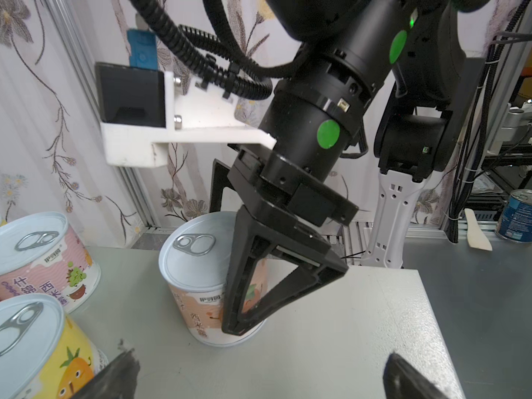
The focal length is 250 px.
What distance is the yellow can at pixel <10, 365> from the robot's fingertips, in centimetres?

13.0

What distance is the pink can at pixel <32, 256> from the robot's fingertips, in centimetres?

19.3

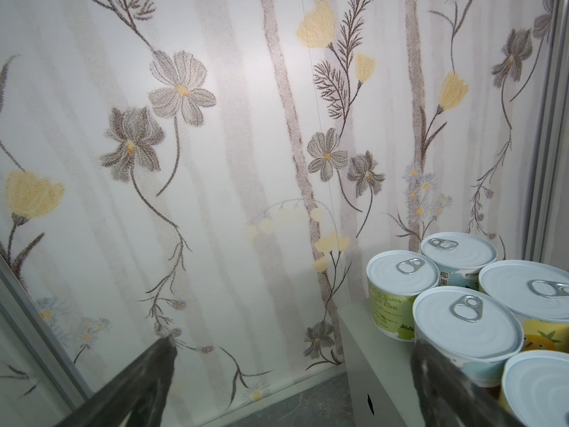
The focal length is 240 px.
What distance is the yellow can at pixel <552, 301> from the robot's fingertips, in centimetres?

24.2

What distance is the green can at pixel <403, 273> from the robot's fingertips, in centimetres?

21.2

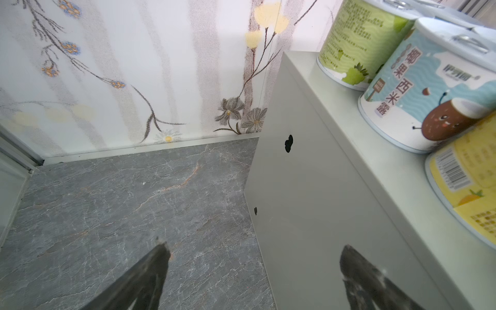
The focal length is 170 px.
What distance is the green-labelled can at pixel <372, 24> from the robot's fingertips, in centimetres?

18.2

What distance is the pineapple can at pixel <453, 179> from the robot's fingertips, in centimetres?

13.3

